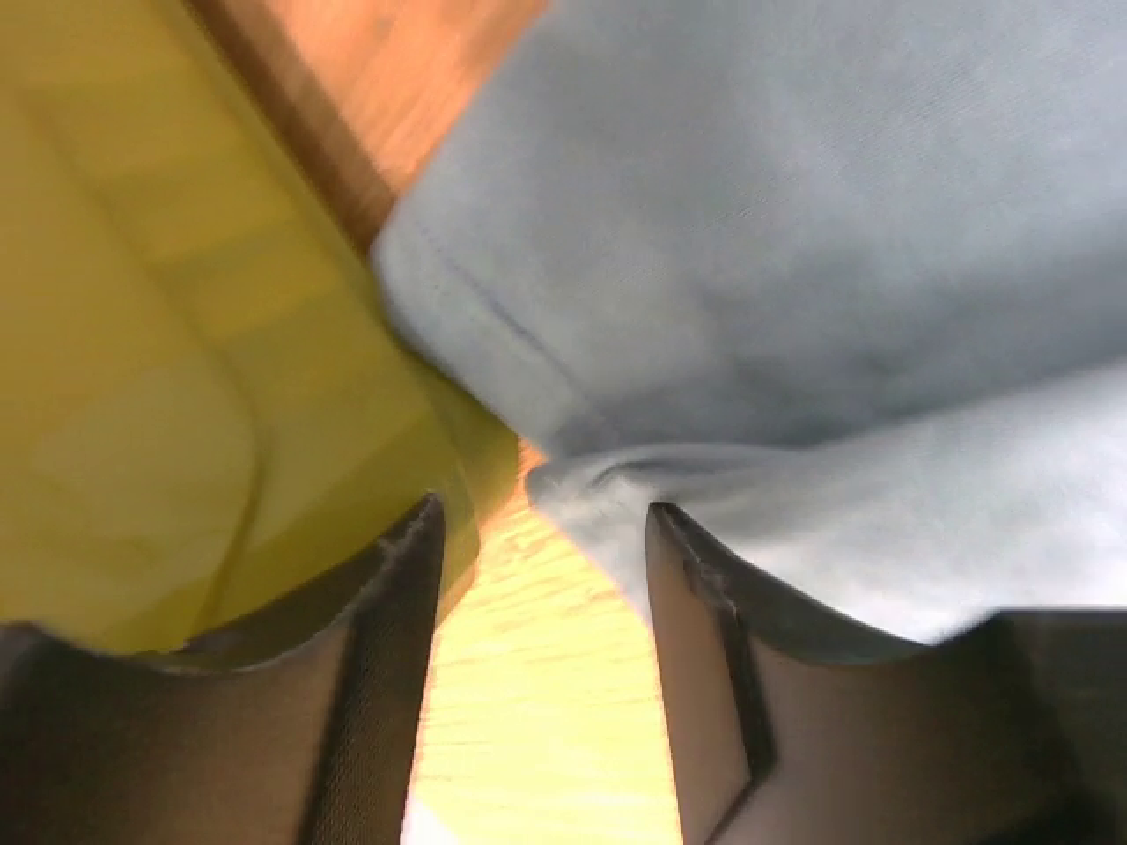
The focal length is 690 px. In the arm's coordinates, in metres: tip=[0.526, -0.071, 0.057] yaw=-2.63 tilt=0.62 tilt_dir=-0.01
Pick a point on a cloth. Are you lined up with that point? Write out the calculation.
Cloth: at (777, 259)
Going straight down, the gripper lands at: (583, 475)
Gap right in the image ≈ 0.032 m
Gap up in the image ≈ 0.054 m
Image right, in the arm's axes = (cos(yaw), sin(yaw)) = (cos(-2.63), sin(-2.63)) = (-0.872, -0.490)
Image up, in the arm's axes = (-sin(yaw), cos(yaw)) = (0.490, -0.872)
Move = gap right × image right + gap up × image up = 0.032 × (-0.872, -0.490) + 0.054 × (0.490, -0.872) = (-0.001, -0.063) m
New position = tip + move = (0.526, -0.071) + (-0.001, -0.063) = (0.525, -0.134) m
Length of the move = √((-0.001)² + (-0.063)²) = 0.063 m
Lined up (within 0.02 m)? 0.063 ≥ 0.02, so no
